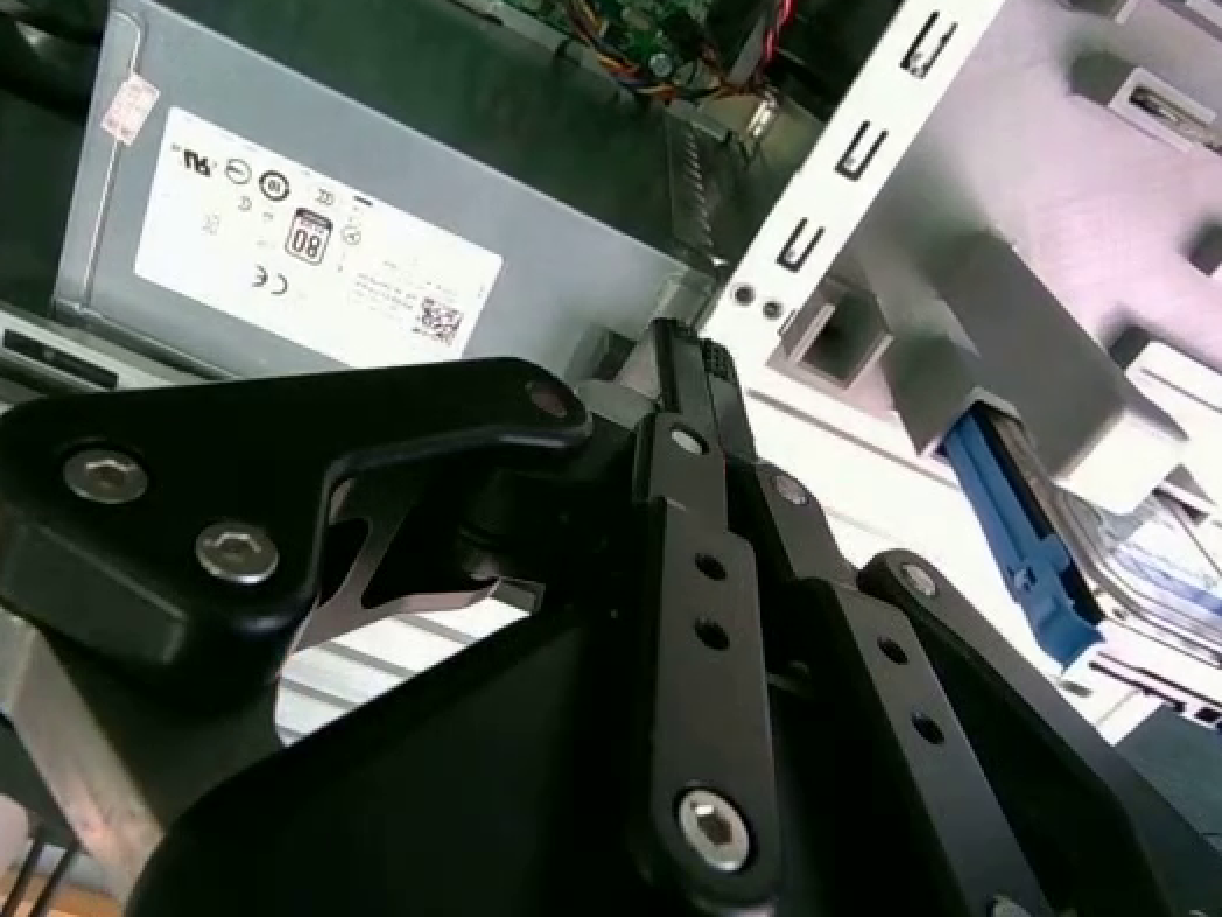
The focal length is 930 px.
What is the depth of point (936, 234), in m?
0.358
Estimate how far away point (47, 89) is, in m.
0.335
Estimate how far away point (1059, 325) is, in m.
0.292
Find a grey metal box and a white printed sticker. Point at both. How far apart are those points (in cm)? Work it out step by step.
Grey metal box: at (462, 173), depth ~ 20.0 cm
White printed sticker: at (255, 236), depth ~ 20.9 cm
Offset in the image plane ~ 5.0 cm
Depth offset = 20.9 - 20.0 = 0.9 cm
Total distance = sqrt(offset in the image plane**2 + depth offset**2) = sqrt(5.0**2 + 0.9**2) = 5.1 cm
